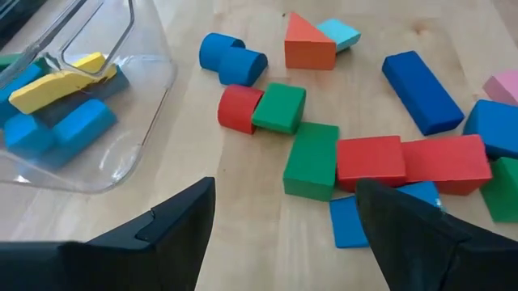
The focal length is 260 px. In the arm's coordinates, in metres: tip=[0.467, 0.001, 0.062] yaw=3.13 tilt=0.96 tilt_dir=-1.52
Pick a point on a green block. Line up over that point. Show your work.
Green block: pixel (312, 158)
Where the gripper would land: (288, 237)
Error right in the picture ≈ 0.019 m
Error up in the picture ≈ 0.043 m
Picture right, in the arm's axes = (cos(yaw), sin(yaw)) = (cos(3.13), sin(3.13)) = (-1.000, 0.012)
Picture up, in the arm's axes = (-sin(yaw), cos(yaw)) = (-0.012, -1.000)
Move = error right × picture right + error up × picture up = 0.019 × (-1.000, 0.012) + 0.043 × (-0.012, -1.000) = (-0.020, -0.043) m
Goal = tip + move = (0.467, 0.001) + (-0.020, -0.043) = (0.447, -0.042) m
Length of the move = √((-0.020)² + (-0.043)²) = 0.047 m
Already lined up (within 0.02 m)? 0.047 ≥ 0.02, so no
